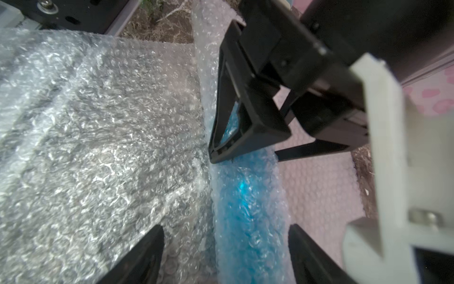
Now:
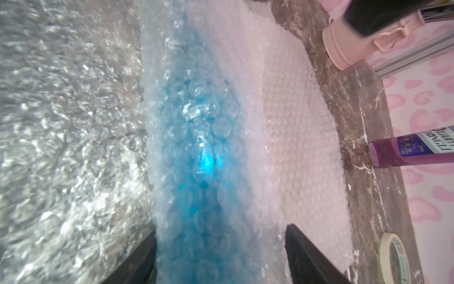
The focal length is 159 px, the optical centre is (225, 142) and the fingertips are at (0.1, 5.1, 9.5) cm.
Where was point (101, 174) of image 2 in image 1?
[182, 172]
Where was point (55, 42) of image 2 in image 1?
[156, 94]
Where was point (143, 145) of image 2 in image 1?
[203, 155]
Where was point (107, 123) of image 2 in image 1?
[183, 141]
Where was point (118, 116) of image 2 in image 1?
[188, 136]
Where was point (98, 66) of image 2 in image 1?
[178, 105]
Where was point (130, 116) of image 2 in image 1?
[195, 136]
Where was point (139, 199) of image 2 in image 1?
[204, 189]
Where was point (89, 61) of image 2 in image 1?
[173, 103]
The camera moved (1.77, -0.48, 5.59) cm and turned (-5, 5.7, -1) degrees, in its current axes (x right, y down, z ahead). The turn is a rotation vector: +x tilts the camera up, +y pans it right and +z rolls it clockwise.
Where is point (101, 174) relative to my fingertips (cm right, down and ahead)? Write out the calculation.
Same point in image 1: (182, 172)
Lens distortion: small
Without the rotation = (182, 172) rotated by (5, -5.7, 1) degrees = (165, 158)
Parallax in x = 165 - 101 = 64 px
Pixels from centre = 165 - 225 = -60 px
Depth = (focal length * move right - pixels from centre * move ahead) / parallax = (159 * 1.77 - (-60) * 5.59) / 64 = (281.43 - (-335.4)) / 64 = 616.83 / 64 = 9.6 cm
Right of the camera = (x - centre x) * depth / focal length = (101 - 225) * 9.6 / 159 = -7.5 cm
Down from the camera = (y - centre y) * depth / focal length = (174 - 142) * 9.6 / 159 = 1.9 cm
Offset = (right, down, depth) - fingertips = (-7.5, 1.9, 9.6) - (0.1, 5.1, 9.5) = (-7.6, -3.2, 0.1) cm
Is that point where the fingertips would close? no
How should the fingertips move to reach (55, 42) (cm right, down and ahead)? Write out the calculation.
Same point in image 1: (156, 94)
Lens distortion: small
Without the rotation = (156, 94) rotated by (5, -5.7, 1) degrees = (135, 74)
Parallax in x = 135 - 55 = 80 px
Pixels from centre = 135 - 225 = -90 px
Depth = (focal length * move right - pixels from centre * move ahead) / parallax = (159 * 1.77 - (-90) * 5.59) / 80 = (281.43 - (-503.1)) / 80 = 784.53 / 80 = 9.8 cm
Right of the camera ~ -10.5 cm
Down from the camera ~ -5.7 cm
Offset = (right, down, depth) - fingertips = (-10.5, -5.7, 9.8) - (0.1, 5.1, 9.5) = (-10.6, -10.8, 0.3) cm
Is that point where the fingertips would close? no
